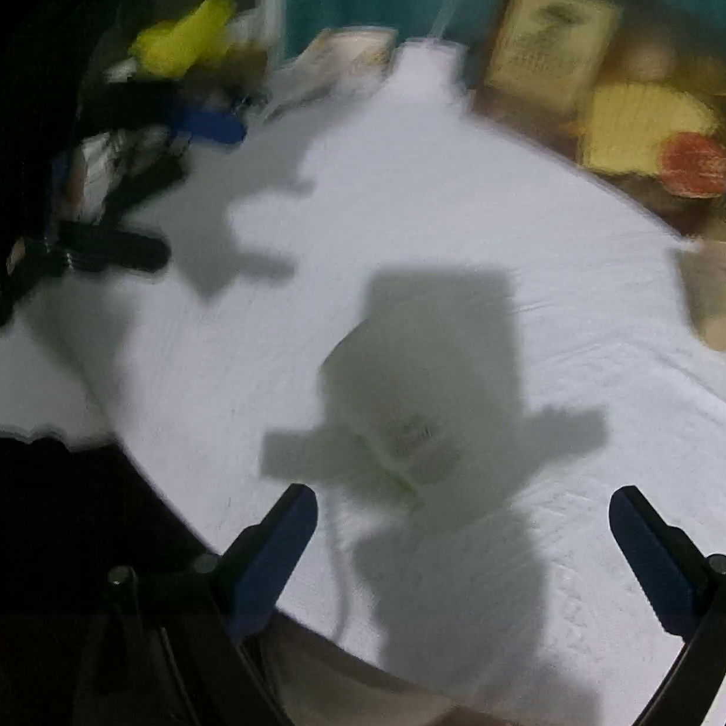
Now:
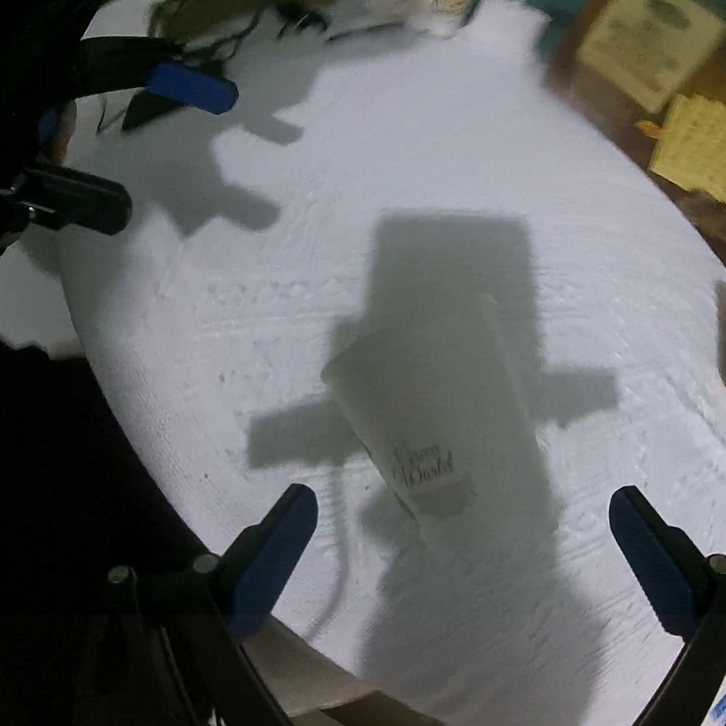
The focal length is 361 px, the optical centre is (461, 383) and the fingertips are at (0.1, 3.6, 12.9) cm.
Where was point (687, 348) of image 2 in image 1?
[654, 314]
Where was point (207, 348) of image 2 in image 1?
[222, 386]
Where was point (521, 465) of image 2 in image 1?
[513, 443]
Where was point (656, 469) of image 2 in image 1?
[649, 428]
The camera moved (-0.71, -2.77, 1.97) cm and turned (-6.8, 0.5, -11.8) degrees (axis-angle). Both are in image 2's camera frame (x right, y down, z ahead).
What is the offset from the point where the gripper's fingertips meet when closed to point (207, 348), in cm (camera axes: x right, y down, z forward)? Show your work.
In image 1: (222, 386)
Lens distortion: large, but it has little effect on this depth
Corrected for the turn = (222, 386) rotated by (6.8, -0.5, 11.8) degrees = (223, 293)
Shift in y = 293 - 348 = -55 px
Pixels from centre = 293 - 383 = -90 px
Depth = (focal length · move down - pixels from centre · move ahead) / shift = (361 · (-2.77) - (-90) · 1.97) / (-55) = (-999.97 - (-177.3)) / (-55) = -822.67 / (-55) = 15.0 cm
Right of the camera ≈ -12.9 cm
Down from the camera ≈ -1.8 cm
From the fingertips = (right, down, depth) - fingertips = (-12.9, -1.8, 15.0) - (0.1, 3.6, 12.9) = (-13.0, -5.4, 2.1) cm
If I closed now, would that point be between the fingertips? no
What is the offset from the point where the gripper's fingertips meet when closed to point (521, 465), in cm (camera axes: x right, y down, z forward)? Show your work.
In image 1: (513, 443)
Lens distortion: small
Corrected for the turn = (513, 443) rotated by (6.8, -0.5, 11.8) degrees = (500, 409)
Shift in y = 409 - 465 = -56 px
Pixels from centre = 409 - 383 = 26 px
Depth = (focal length · move down - pixels from centre · move ahead) / shift = (361 · (-2.77) - 26 · 1.97) / (-56) = (-999.97 - 51.22) / (-56) = -1051.19 / (-56) = 18.8 cm
Right of the camera = (x - centre x) · depth / focal length = (521 - 461) · 18.8 / 361 = 3.1 cm
Down from the camera = (y - centre y) · depth / focal length = (465 - 383) · 18.8 / 361 = 4.3 cm
From the fingertips = (right, down, depth) - fingertips = (3.1, 4.3, 18.8) - (0.1, 3.6, 12.9) = (3.0, 0.7, 5.9) cm
If I closed now, would that point be between the fingertips? no
